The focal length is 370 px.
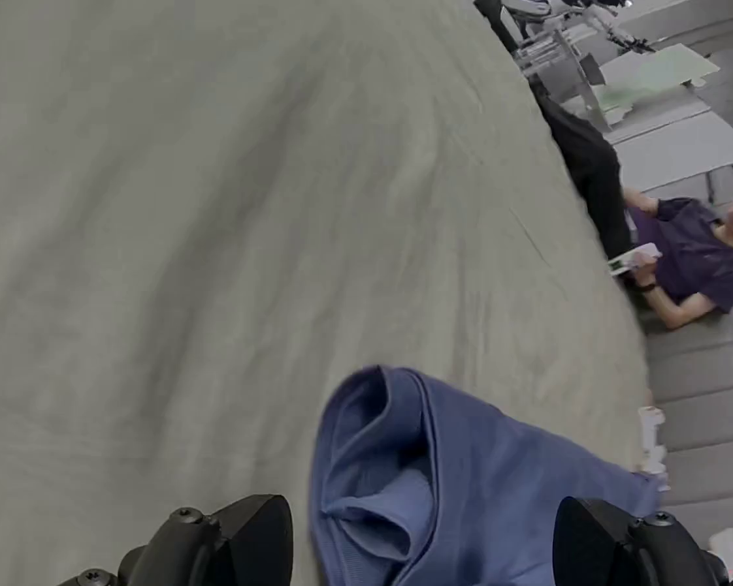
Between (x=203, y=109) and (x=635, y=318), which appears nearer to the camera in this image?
(x=203, y=109)

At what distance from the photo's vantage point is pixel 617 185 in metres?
0.744

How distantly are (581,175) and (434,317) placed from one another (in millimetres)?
783

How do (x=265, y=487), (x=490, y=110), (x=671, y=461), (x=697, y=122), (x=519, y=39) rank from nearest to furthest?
(x=265, y=487) < (x=490, y=110) < (x=671, y=461) < (x=697, y=122) < (x=519, y=39)

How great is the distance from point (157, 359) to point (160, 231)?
3.6 cm

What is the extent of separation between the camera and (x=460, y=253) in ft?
0.716

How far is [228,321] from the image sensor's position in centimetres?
10.4

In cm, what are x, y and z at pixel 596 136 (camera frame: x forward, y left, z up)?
(70.8, -51.2, 38.2)

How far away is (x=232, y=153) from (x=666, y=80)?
4.568 meters

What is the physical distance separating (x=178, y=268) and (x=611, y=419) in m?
0.548

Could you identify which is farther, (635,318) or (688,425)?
(635,318)

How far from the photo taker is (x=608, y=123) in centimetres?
302.8

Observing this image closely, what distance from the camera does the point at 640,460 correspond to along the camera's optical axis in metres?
0.612

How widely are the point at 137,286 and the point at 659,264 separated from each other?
4.236 feet

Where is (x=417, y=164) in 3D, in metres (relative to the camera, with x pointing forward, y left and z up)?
(0.214, -0.029, 0.078)

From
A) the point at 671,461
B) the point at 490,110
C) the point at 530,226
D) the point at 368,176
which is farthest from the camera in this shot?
the point at 671,461

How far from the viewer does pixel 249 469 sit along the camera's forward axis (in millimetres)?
93

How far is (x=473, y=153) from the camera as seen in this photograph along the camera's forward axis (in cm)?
29.2

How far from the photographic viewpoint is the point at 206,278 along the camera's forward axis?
4.06 inches

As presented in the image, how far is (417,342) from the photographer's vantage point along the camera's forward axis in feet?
0.533

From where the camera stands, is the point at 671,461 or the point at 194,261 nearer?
the point at 194,261

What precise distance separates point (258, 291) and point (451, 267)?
122 mm

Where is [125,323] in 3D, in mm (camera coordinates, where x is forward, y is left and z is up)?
(83, 61, -6)
